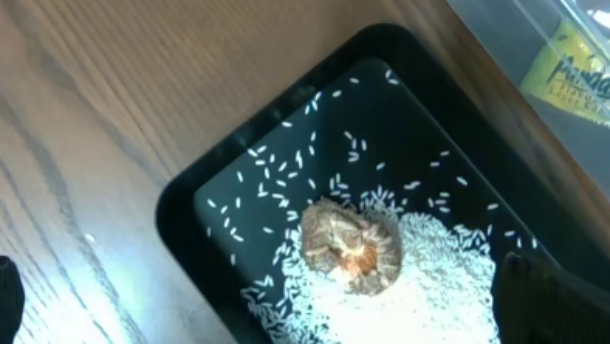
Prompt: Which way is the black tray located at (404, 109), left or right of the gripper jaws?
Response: right

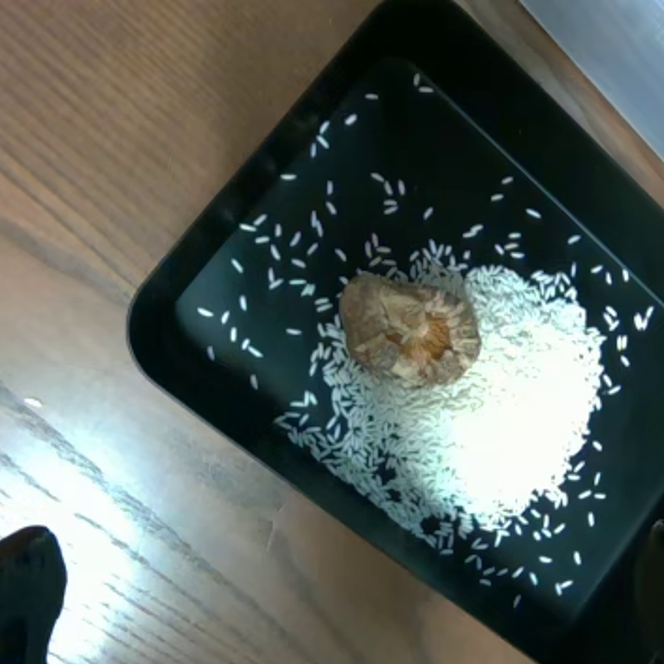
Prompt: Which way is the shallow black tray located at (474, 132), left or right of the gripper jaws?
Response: right

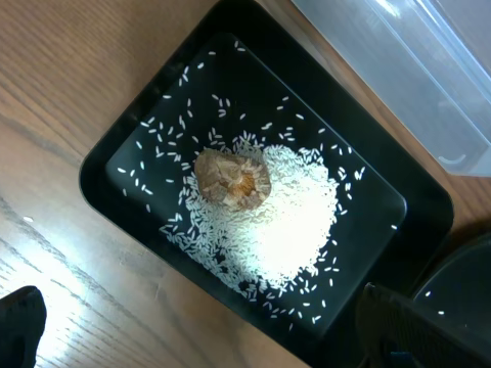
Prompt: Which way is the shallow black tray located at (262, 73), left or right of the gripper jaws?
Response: right

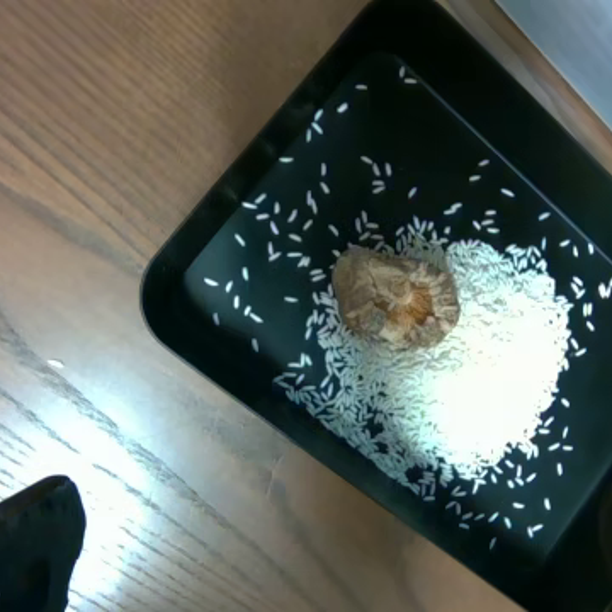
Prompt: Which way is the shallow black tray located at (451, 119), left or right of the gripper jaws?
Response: right

